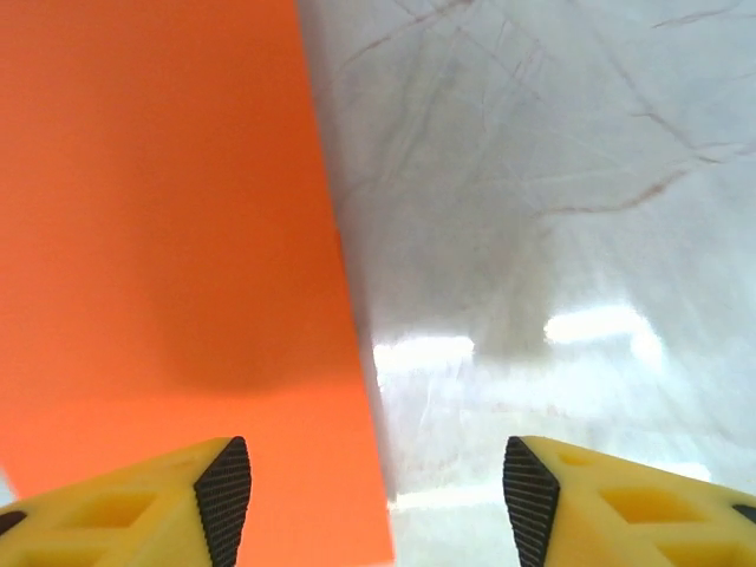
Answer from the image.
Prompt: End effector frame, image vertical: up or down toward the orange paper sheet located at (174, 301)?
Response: Up.

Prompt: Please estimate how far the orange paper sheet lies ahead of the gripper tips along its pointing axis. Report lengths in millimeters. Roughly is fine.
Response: 33 millimetres.

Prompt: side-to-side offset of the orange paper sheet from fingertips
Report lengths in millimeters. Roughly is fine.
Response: Left 49 millimetres.

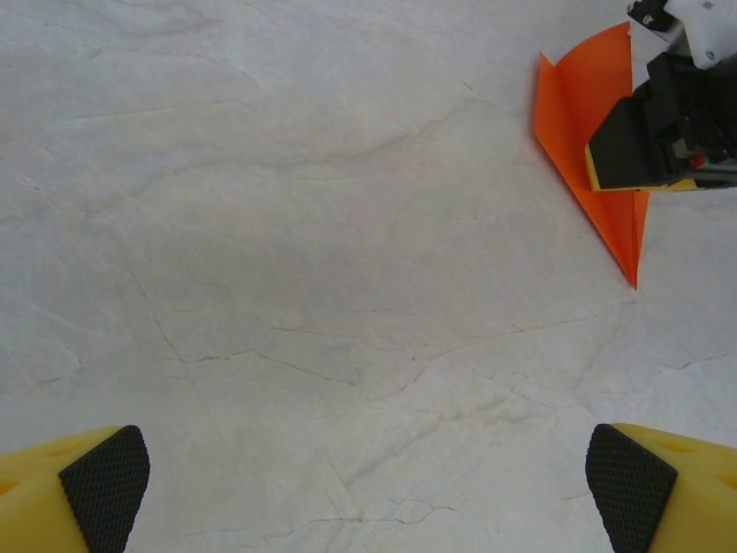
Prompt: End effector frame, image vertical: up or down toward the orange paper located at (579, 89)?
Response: Up.

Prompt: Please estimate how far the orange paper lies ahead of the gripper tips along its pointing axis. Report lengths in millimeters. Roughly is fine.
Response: 301 millimetres.

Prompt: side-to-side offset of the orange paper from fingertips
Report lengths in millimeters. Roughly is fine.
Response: Right 166 millimetres.

